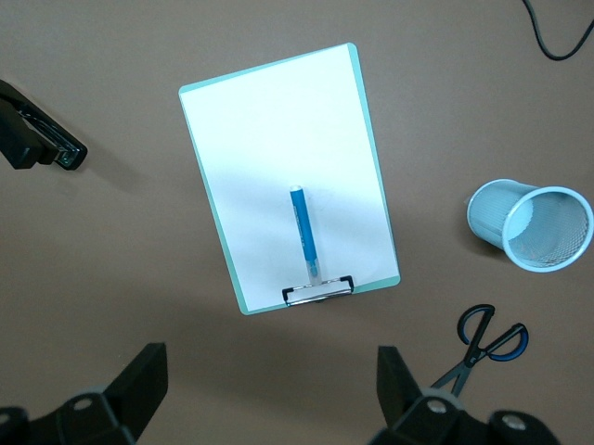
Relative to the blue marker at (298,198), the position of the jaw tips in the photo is lower.
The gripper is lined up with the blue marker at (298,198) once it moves 1.3 cm right and 5.8 cm up.
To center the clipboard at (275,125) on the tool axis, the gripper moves 1.6 cm left and 14.8 cm up.
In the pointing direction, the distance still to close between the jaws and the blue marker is 29.4 cm.
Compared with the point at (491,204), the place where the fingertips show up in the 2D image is lower.
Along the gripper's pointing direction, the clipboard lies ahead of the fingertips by 30.1 cm.
